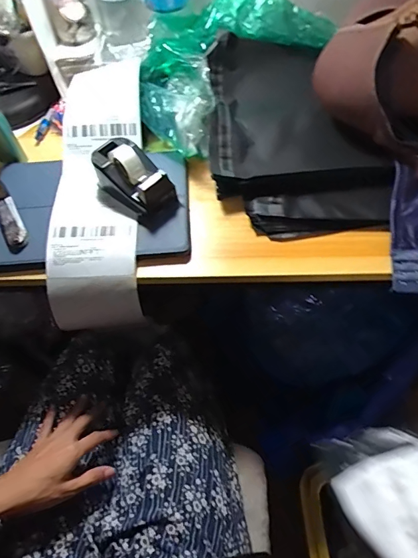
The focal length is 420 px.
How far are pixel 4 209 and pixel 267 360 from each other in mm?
561

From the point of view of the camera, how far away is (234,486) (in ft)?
1.741

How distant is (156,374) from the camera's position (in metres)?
0.585

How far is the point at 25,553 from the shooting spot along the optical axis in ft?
1.486

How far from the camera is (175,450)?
50.9cm

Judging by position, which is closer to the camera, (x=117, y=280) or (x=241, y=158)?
(x=117, y=280)

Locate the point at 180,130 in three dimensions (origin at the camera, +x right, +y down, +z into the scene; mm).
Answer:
(-36, -184, 521)

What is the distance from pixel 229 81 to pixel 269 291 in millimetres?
375

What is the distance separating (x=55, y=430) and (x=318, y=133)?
0.488m

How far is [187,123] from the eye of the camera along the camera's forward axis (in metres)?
0.517

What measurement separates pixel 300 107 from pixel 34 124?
35.9cm

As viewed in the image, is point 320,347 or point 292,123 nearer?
point 292,123

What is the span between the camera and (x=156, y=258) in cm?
47.0

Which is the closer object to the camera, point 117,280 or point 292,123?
point 117,280

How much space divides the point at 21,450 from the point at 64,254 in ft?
0.843

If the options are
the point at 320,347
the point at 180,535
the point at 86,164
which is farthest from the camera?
the point at 320,347

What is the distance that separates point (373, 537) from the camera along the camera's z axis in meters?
0.367

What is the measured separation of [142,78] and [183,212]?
0.182 meters

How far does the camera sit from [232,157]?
1.672ft

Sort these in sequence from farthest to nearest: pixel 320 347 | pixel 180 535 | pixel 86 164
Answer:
pixel 320 347, pixel 86 164, pixel 180 535

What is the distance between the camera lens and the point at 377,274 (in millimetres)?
460

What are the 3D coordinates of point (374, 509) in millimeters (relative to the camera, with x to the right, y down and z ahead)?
(150, 209, 380)

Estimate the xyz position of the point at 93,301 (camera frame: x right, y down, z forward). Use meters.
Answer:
(-0.132, 0.025, 0.479)
